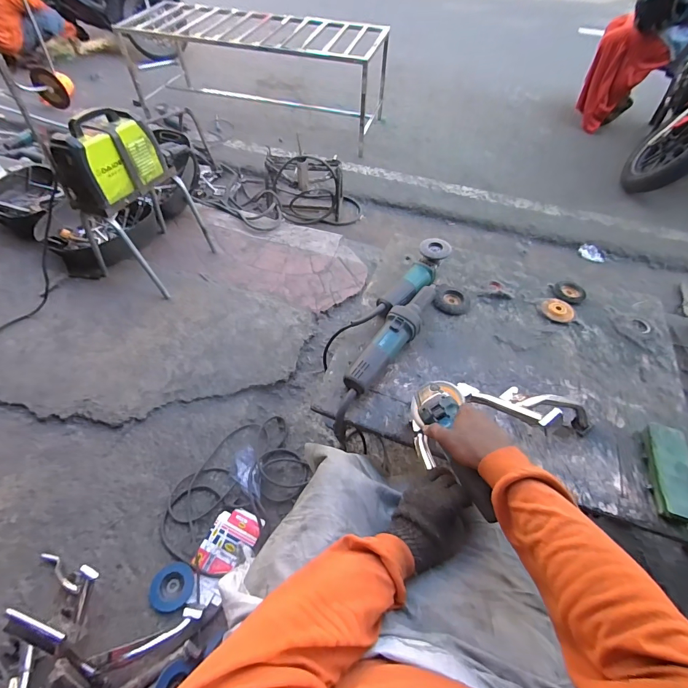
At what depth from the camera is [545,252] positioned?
1.846 meters

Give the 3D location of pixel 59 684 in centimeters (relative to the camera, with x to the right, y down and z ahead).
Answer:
(-58.7, 70.2, 75.6)

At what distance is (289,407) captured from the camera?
3.965 ft

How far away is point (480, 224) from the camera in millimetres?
1984

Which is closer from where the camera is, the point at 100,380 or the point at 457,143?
the point at 100,380

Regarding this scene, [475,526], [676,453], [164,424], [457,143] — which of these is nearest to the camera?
[475,526]

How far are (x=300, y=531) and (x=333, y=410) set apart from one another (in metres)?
0.267

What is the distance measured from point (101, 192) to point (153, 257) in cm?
50.3

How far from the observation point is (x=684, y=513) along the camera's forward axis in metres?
0.644

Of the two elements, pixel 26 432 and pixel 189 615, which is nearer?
pixel 189 615

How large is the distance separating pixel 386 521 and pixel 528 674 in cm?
24.5

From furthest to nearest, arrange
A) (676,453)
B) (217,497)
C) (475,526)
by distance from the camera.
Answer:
(217,497) → (676,453) → (475,526)

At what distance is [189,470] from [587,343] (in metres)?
1.127

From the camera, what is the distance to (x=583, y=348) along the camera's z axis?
0.893 metres

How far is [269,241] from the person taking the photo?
5.376 ft

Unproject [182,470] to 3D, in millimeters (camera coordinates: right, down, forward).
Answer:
(-473, 371, 1072)

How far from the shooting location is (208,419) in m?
1.180

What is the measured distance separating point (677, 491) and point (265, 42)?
257.0cm

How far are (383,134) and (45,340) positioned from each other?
2.278 meters

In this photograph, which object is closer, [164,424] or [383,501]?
[383,501]

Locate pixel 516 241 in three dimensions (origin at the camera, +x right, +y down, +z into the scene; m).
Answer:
(0.889, -0.526, 1.887)

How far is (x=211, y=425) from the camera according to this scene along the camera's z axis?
1168 millimetres

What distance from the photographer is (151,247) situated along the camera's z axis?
66.04 inches
